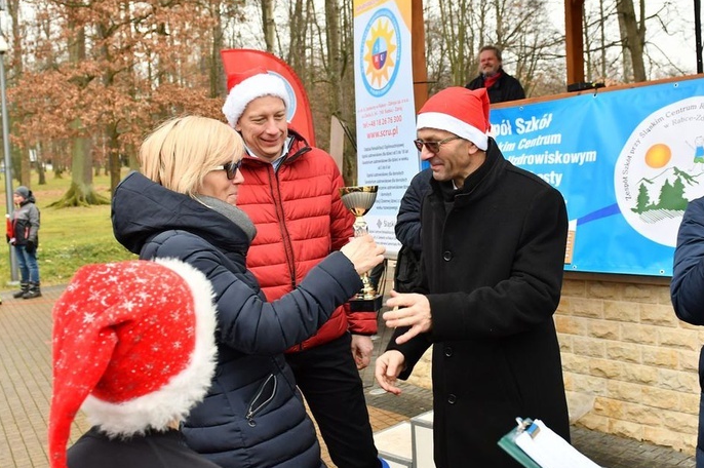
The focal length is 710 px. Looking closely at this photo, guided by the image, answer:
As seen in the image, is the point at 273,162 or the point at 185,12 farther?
the point at 185,12

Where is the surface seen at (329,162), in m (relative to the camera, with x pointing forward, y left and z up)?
(3.34, 0.10, 0.34)

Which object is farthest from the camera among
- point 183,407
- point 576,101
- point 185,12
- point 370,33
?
point 185,12

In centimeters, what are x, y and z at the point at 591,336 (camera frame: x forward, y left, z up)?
(507, -172, -73)

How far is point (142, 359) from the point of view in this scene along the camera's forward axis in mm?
1449

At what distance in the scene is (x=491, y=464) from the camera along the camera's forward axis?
96.2 inches

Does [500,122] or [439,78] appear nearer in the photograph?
[500,122]

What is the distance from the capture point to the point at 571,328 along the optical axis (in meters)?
5.19

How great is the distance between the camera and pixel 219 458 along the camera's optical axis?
2.15 m

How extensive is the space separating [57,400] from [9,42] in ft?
74.0

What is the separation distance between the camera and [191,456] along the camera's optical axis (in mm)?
1479

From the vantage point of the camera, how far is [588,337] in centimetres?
509

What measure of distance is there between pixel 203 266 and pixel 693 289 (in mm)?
1482

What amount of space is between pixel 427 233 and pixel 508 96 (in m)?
4.62

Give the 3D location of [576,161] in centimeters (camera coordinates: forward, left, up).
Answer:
(499, -159, 51)

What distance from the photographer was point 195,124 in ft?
7.40

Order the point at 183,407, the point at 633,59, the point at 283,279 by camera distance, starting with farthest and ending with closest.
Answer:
the point at 633,59 → the point at 283,279 → the point at 183,407

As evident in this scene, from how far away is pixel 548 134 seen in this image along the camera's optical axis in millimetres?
5161

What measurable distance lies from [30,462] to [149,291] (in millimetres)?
4860

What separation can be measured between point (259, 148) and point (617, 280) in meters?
2.87

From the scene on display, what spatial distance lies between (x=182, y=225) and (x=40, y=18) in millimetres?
20282

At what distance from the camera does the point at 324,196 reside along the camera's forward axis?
10.6 ft

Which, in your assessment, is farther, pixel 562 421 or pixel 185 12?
pixel 185 12
